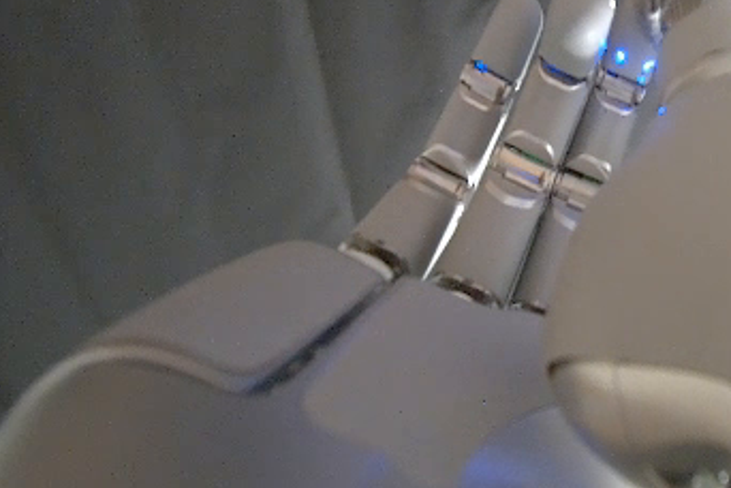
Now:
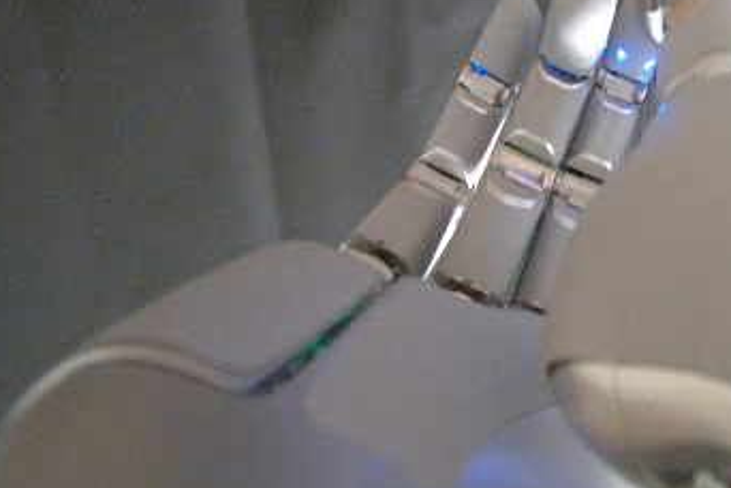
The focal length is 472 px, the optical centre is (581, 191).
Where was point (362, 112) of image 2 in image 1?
[393, 10]
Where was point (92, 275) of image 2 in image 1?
[183, 161]
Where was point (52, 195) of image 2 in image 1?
[145, 92]
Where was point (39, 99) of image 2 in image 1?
[127, 7]
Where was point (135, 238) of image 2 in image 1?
[215, 128]
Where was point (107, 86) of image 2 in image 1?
out of view
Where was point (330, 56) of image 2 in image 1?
out of view
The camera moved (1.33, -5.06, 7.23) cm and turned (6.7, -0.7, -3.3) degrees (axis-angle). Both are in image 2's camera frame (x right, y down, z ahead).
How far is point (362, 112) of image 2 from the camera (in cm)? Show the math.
Same point in image 1: (393, 10)
Lens distortion: small, but non-square pixels can throw off triangulation
Depth by eye ≈ 35.6 cm
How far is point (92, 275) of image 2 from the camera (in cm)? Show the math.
Same point in image 1: (183, 161)
Lens distortion: small, but non-square pixels can throw off triangulation
Depth by eye ≈ 33.5 cm
